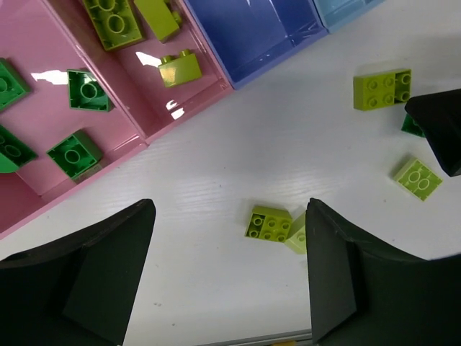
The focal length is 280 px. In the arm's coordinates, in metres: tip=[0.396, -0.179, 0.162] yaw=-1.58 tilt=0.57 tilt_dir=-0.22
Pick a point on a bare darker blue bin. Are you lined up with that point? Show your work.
Bare darker blue bin: at (252, 32)
Spot straight below the gripper: (206, 145)
Gap right in the image ~ 0.042 m
Gap up in the image ~ 0.104 m
Image right, in the arm's axes = (cos(yaw), sin(yaw)) = (cos(-1.58), sin(-1.58)) = (-0.009, -1.000)
Image up, in the arm's axes = (-sin(yaw), cos(yaw)) = (1.000, -0.009)
Move = gap right * image right + gap up * image up = 0.042 * (-0.009, -1.000) + 0.104 * (1.000, -0.009) = (0.104, -0.043) m
Target = tip + move = (0.396, -0.179) + (0.104, -0.043) = (0.500, -0.222) m
Length of the move = sqrt(0.104**2 + (-0.043)**2) = 0.113 m
Lined up (within 0.02 m)? 0.113 >= 0.02, so no
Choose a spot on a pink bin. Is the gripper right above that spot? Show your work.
Pink bin: at (43, 154)
Spot straight below the gripper: (206, 145)
Gap right in the image ~ -0.158 m
Gap up in the image ~ -0.003 m
Image right, in the arm's axes = (cos(yaw), sin(yaw)) = (cos(-1.58), sin(-1.58)) = (-0.009, -1.000)
Image up, in the arm's axes = (-sin(yaw), cos(yaw)) = (1.000, -0.009)
Move = gap right * image right + gap up * image up = -0.158 * (-0.009, -1.000) + (-0.003) * (1.000, -0.009) = (-0.002, 0.158) m
Target = tip + move = (0.396, -0.179) + (-0.002, 0.158) = (0.394, -0.021) m
Length of the move = sqrt((-0.002)**2 + 0.158**2) = 0.158 m
Lined up (within 0.02 m)? 0.158 >= 0.02, so no
